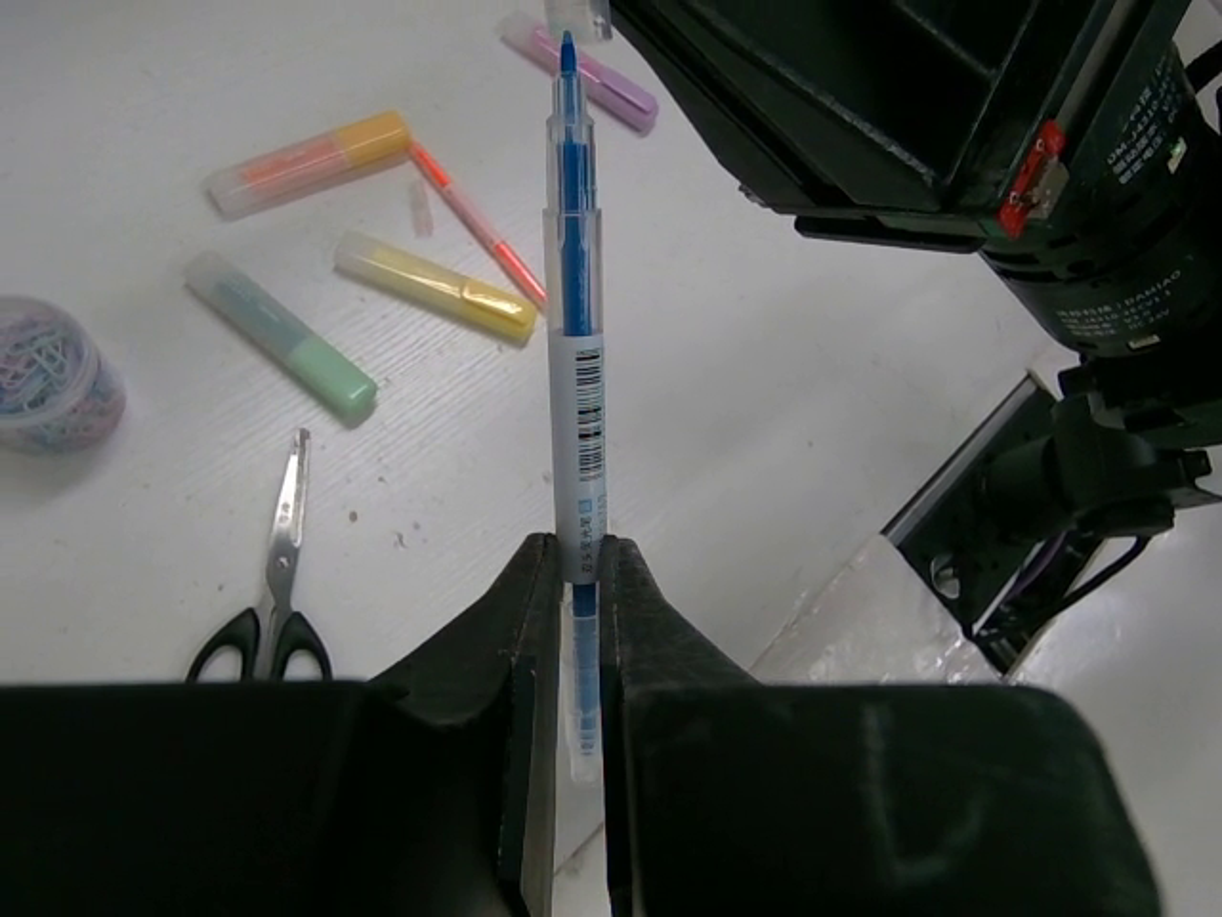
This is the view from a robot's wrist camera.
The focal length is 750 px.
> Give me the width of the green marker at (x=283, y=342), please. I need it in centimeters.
I'd estimate 2.4 cm.
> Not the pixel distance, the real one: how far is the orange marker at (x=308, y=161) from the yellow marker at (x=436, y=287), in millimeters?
102 mm or so.
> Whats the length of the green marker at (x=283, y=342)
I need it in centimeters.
That's around 12.4 cm.
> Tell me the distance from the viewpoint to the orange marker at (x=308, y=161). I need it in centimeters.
About 42.3 cm.
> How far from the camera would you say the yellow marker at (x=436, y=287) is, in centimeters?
Somewhere near 42.9 cm.
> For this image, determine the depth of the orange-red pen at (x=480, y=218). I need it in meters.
About 0.459 m.
